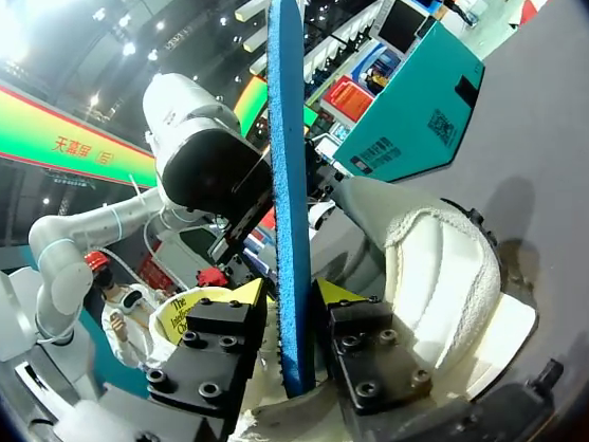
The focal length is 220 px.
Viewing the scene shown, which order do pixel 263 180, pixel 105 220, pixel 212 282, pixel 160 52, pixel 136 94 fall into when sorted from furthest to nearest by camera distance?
pixel 136 94
pixel 160 52
pixel 212 282
pixel 105 220
pixel 263 180

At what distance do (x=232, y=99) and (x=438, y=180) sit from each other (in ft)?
27.087

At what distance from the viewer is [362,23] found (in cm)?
631.5

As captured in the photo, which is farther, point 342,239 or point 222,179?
point 342,239

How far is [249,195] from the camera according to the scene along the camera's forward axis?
190 millimetres

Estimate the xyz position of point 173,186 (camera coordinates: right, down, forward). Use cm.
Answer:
(-8.5, -2.3, 14.1)

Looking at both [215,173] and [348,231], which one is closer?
[215,173]

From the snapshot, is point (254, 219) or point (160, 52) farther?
point (160, 52)

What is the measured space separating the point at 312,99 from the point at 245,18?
13.490 feet

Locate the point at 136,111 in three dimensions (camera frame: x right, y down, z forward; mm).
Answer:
(-4301, -2874, 4446)

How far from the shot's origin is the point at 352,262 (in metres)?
0.371

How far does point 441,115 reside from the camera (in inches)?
9.83

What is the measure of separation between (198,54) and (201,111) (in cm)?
676.7

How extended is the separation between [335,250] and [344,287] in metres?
0.184

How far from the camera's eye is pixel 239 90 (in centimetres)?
684.1

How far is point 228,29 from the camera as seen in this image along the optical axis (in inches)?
176.53

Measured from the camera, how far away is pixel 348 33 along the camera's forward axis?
6627mm

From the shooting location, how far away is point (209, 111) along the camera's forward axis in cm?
20.0

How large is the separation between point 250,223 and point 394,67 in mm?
8916

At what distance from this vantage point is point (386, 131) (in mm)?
315

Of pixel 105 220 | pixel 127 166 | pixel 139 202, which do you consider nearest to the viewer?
pixel 105 220

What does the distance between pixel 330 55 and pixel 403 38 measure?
138.43 inches

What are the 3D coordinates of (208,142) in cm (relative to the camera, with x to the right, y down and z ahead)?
(-5.8, -5.2, 13.7)
